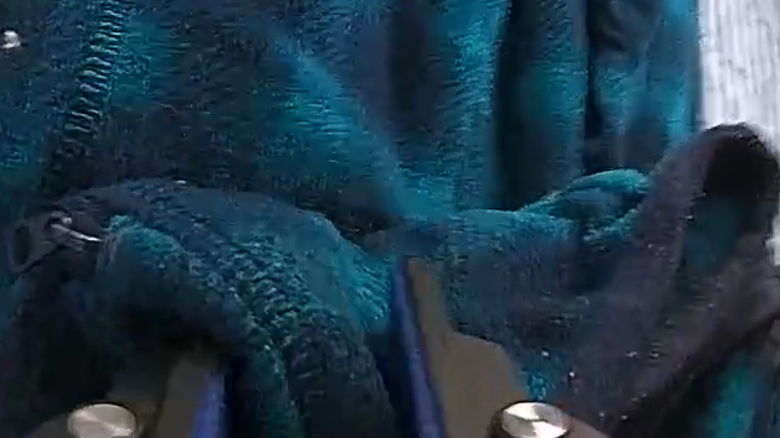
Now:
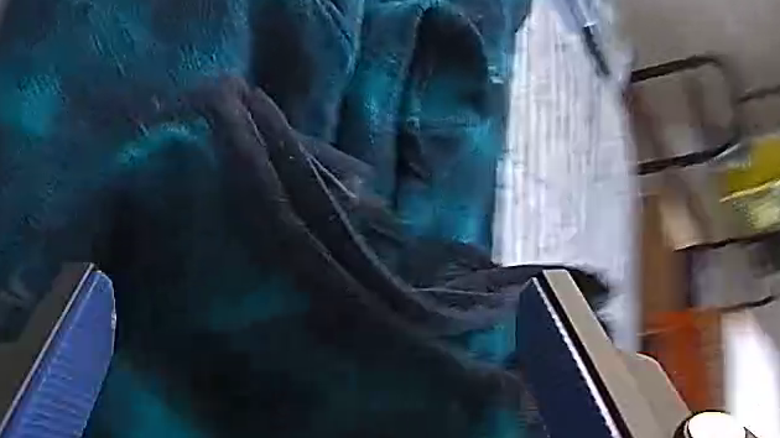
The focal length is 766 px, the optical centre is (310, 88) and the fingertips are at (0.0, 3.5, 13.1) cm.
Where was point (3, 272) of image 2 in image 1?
[47, 159]
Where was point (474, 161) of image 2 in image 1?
[677, 30]
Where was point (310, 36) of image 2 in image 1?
out of view
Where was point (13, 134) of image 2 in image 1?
out of view
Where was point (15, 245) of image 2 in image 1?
[63, 119]
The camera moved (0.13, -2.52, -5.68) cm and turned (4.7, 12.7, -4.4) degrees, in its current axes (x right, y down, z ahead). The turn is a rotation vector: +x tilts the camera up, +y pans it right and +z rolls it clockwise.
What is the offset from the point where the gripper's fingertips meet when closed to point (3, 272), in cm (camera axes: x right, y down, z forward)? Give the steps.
In image 1: (47, 159)
Lens distortion: too large to triangulate
Depth ≈ 16.4 cm
Right of the camera ≈ -7.1 cm
Down from the camera ≈ 4.3 cm
Offset = (right, down, depth) − fingertips = (-7.1, 4.3, 16.4) − (0.0, 3.5, 13.1) = (-7.1, 0.8, 3.3) cm
If I closed now, would that point be between the fingertips? no
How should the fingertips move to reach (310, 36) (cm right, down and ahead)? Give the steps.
In image 1: out of view, so can't triangulate
Depth ≈ 25.8 cm
Right of the camera = (x − centre x) × depth ÷ focal length = (310 − 310) × 25.8 ÷ 766 = 0.0 cm
Down from the camera = (y − centre y) × depth ÷ focal length = (36 − 88) × 25.8 ÷ 766 = -1.8 cm
Offset = (right, down, depth) − fingertips = (0.0, -1.8, 25.8) − (0.0, 3.5, 13.1) = (0.0, -5.3, 12.7) cm
If I closed now, would that point be between the fingertips? no
